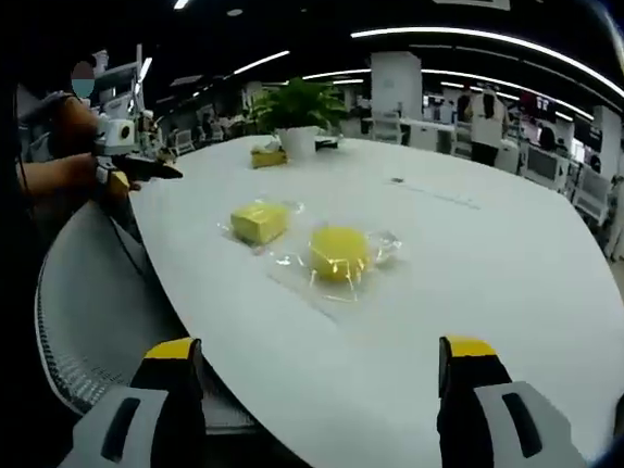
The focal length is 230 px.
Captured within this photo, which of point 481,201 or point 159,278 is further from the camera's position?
point 481,201

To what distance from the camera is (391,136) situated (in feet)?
10.078

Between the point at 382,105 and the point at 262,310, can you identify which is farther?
the point at 382,105

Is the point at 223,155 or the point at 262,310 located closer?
the point at 262,310

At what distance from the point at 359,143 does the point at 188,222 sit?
927 millimetres

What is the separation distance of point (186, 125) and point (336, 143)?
523.7cm

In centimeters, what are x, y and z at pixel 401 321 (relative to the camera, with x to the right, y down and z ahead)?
(9.6, 9.4, 22.1)

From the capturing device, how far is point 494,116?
5.344ft

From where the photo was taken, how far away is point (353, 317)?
9.25 inches

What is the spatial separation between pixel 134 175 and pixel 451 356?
18.57 inches

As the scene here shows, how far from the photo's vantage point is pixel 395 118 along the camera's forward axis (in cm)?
294.8

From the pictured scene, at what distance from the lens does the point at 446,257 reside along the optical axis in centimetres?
30.3

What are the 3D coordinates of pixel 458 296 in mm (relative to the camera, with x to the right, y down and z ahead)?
(181, 77, 236)

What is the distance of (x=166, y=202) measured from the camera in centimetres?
61.9

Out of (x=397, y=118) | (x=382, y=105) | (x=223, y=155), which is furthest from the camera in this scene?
(x=382, y=105)

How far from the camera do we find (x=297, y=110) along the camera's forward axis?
29.61 inches

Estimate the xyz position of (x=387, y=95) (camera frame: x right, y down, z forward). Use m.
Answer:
(1.717, -3.245, 4.423)

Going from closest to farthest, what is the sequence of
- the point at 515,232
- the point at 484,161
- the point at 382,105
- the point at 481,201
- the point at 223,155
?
the point at 515,232 < the point at 481,201 < the point at 223,155 < the point at 484,161 < the point at 382,105

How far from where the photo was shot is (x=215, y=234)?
16.44 inches

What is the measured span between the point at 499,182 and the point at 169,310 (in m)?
0.962

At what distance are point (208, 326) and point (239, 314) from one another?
0.137 ft

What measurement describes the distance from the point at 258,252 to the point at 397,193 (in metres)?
0.352

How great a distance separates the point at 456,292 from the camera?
242 mm
